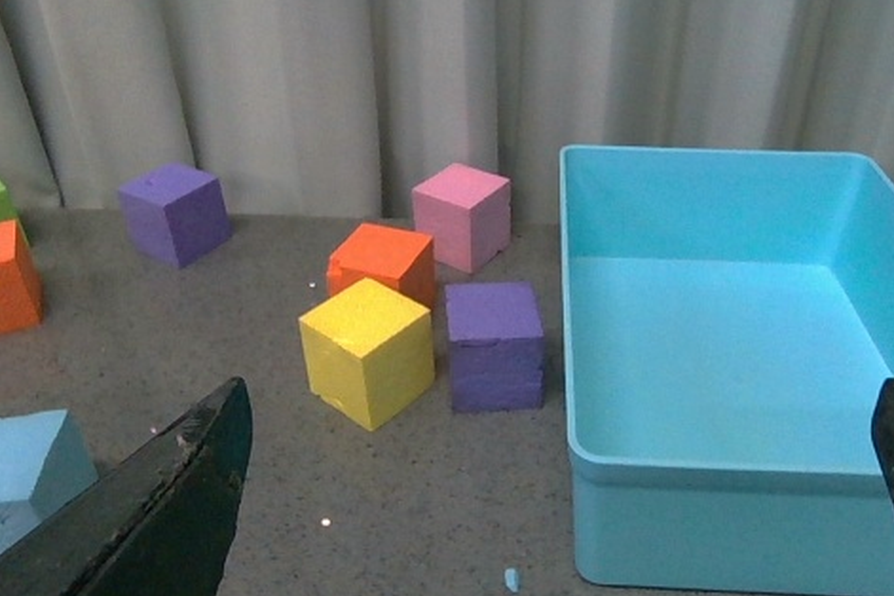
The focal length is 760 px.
What's the sideways correction so the jaws line up with the block @ <367, 338>? A rough figure will do. Reply in plain English. -> 0.08 meters to the left.
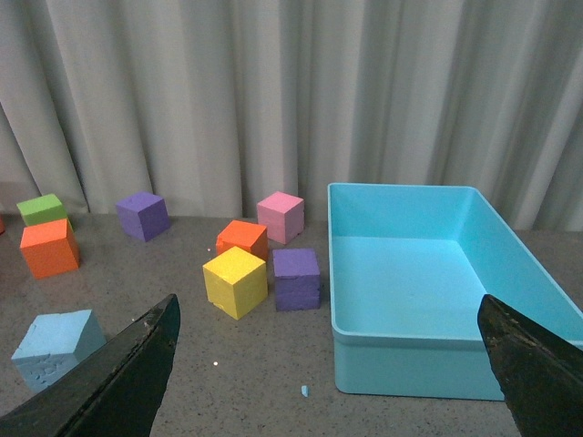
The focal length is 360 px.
What's the sideways correction so the jaws line up with the block @ <235, 277>? A rough figure will do. Reply in plain English. -> 0.08 meters to the left.
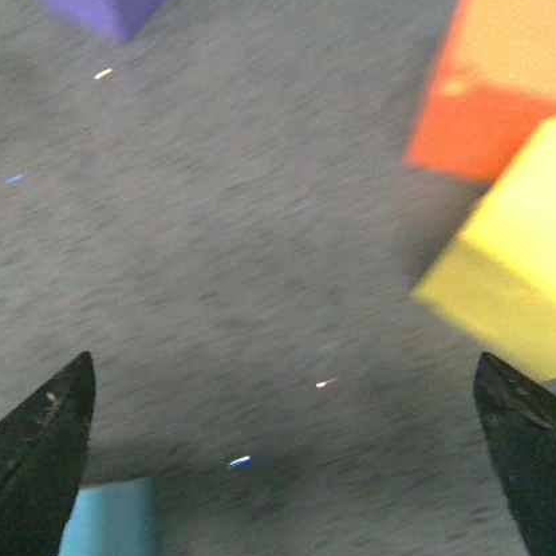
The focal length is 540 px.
What's the sideways correction so the jaws line up with the block @ <547, 273>? A rough figure will do. Reply in plain English. -> 0.09 meters to the right.
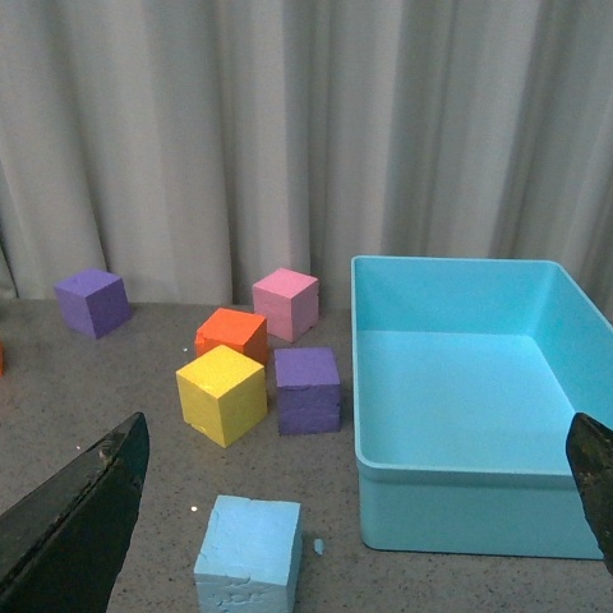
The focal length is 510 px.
What's the sideways correction so the jaws line up with the block @ <247, 567>? A rough figure will do. Reply in plain English. -> 0.04 meters to the left.
